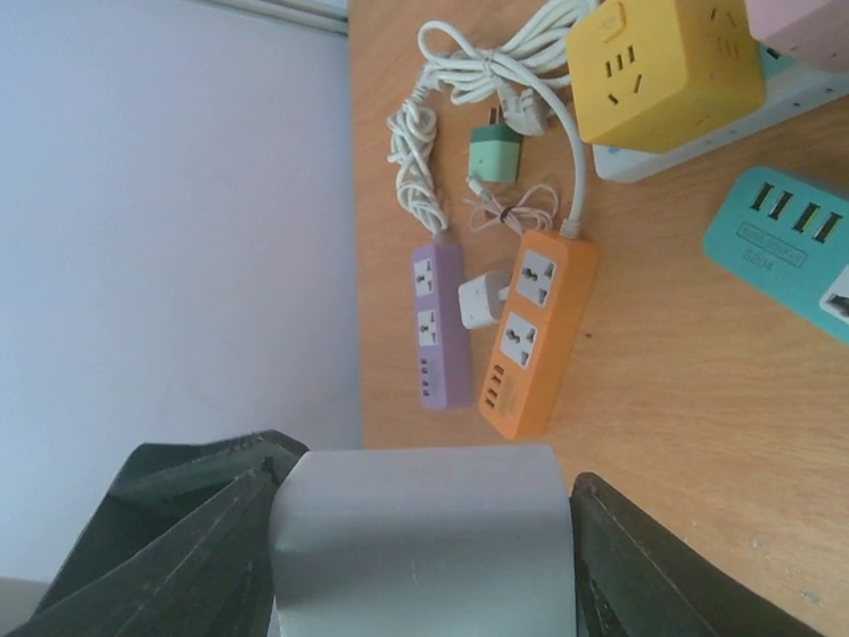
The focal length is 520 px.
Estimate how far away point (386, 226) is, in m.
0.650
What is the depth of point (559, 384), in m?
0.393
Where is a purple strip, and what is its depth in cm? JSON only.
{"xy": [441, 325], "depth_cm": 48.8}
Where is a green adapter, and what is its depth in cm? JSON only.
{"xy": [495, 157], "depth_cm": 41.9}
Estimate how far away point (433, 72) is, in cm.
47.6
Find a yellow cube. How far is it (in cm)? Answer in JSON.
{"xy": [663, 67], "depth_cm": 21.4}
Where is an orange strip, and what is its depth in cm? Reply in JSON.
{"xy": [537, 332], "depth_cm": 37.2}
